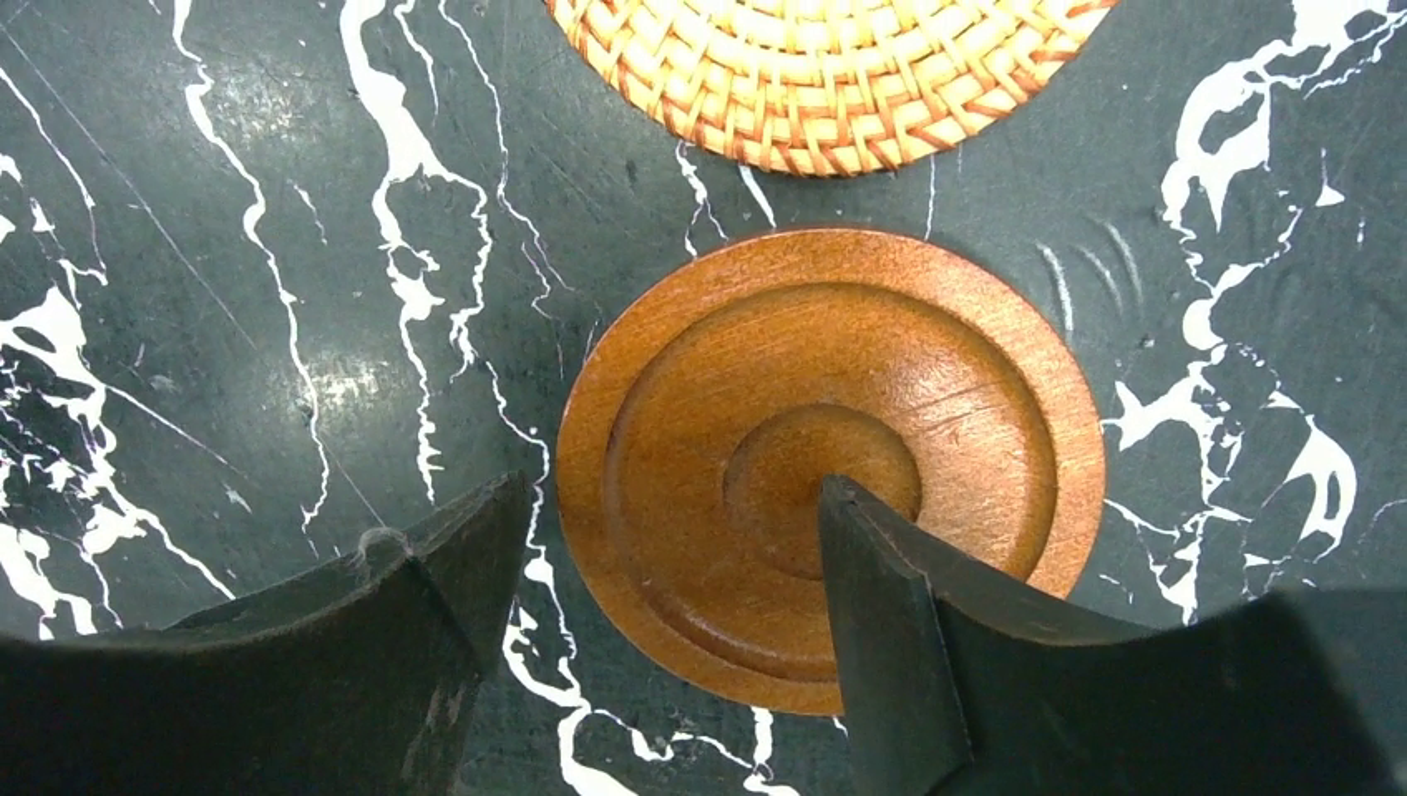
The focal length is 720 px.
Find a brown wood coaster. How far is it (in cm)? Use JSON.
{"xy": [833, 352], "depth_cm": 13.7}
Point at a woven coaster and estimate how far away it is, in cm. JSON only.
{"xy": [813, 87], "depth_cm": 12.3}
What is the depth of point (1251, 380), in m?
0.139
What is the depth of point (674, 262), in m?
0.142
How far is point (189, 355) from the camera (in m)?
0.161
